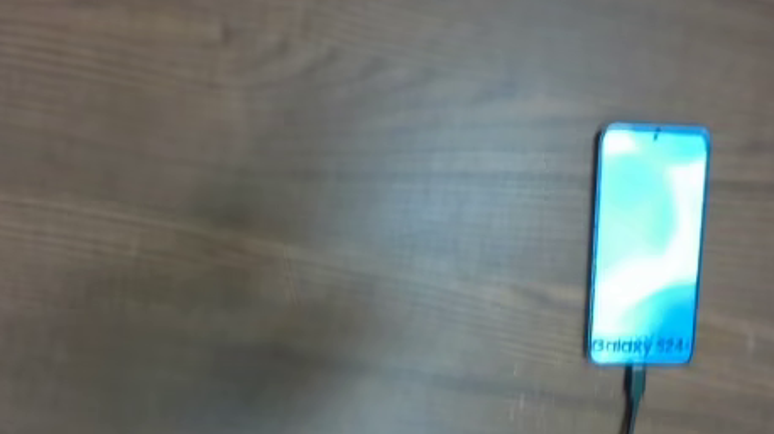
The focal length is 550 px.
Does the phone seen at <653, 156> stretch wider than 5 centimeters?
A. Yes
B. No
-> A.
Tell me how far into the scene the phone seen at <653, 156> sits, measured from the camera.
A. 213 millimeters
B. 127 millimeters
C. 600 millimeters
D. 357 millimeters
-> D.
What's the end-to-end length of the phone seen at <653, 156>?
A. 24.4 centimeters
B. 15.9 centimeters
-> B.
